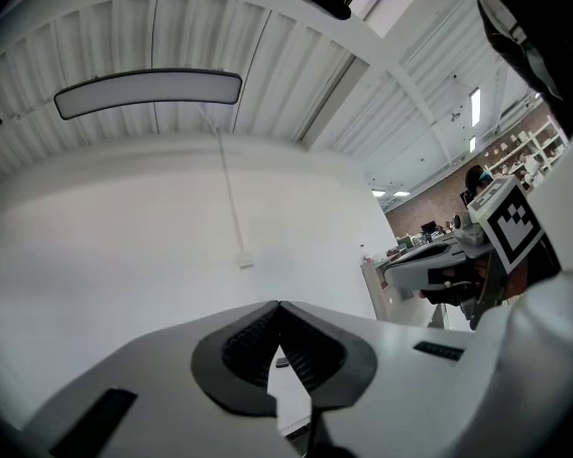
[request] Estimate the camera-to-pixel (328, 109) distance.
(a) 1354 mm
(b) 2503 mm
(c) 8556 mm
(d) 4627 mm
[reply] (a) 1354 mm
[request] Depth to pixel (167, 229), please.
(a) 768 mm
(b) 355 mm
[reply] (a) 768 mm
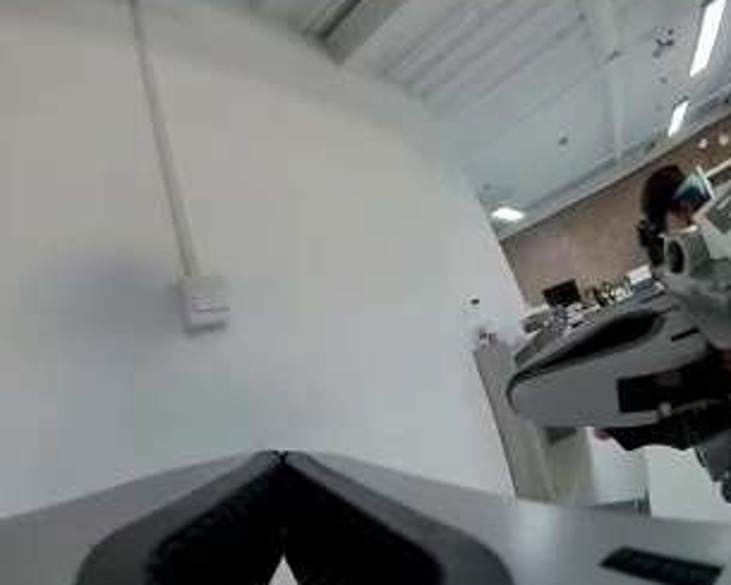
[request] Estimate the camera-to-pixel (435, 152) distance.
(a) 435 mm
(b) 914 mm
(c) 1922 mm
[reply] (c) 1922 mm
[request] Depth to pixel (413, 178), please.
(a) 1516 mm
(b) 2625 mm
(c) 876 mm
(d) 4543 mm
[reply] (a) 1516 mm
